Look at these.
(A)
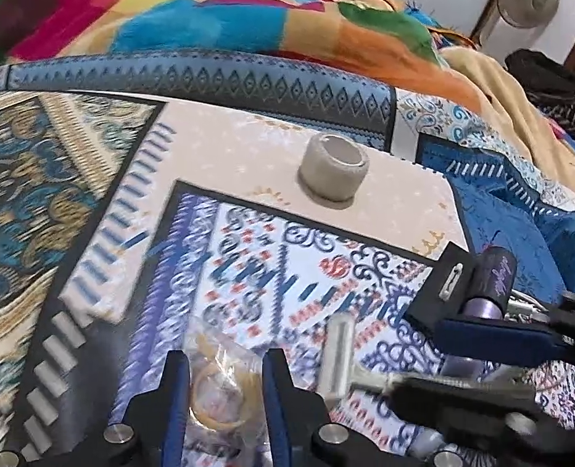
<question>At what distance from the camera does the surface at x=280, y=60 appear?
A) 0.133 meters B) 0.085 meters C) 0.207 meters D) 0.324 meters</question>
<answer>D</answer>
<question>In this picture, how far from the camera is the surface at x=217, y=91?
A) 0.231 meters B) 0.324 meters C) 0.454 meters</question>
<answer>B</answer>
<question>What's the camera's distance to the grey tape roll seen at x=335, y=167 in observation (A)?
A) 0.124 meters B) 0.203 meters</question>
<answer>B</answer>
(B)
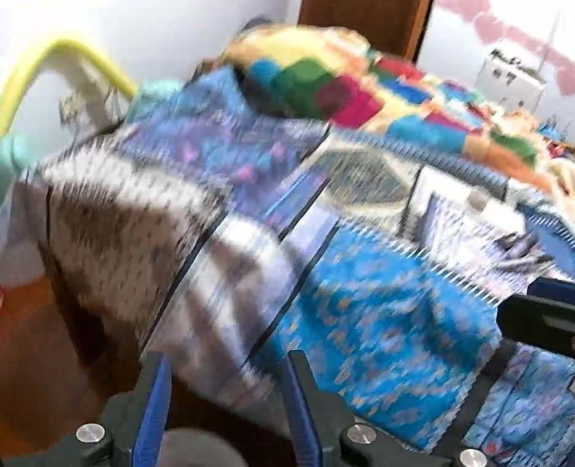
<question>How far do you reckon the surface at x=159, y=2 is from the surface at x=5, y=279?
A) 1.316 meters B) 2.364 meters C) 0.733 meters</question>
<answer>A</answer>
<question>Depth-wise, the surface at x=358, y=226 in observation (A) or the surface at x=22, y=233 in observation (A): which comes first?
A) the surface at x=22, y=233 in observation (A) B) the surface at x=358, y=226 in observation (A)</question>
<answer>A</answer>
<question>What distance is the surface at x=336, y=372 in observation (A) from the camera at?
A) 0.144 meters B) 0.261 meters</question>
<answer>A</answer>
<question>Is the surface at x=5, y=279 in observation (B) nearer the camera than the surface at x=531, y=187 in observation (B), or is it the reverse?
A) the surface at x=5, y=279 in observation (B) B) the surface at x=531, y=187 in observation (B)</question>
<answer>A</answer>
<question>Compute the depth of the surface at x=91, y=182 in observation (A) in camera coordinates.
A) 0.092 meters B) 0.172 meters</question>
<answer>B</answer>
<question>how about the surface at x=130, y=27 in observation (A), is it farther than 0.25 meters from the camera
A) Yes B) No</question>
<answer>A</answer>
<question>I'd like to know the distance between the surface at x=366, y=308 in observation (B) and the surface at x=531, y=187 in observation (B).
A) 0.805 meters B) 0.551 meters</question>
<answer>B</answer>
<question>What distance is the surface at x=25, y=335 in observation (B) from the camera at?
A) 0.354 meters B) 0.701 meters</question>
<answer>B</answer>
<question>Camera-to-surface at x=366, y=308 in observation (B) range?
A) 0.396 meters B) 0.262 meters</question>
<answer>A</answer>
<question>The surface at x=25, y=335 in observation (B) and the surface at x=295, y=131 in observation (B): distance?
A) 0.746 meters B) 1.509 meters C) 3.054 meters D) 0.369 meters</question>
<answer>A</answer>
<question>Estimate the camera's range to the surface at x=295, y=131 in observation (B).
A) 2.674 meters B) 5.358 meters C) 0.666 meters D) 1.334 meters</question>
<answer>C</answer>
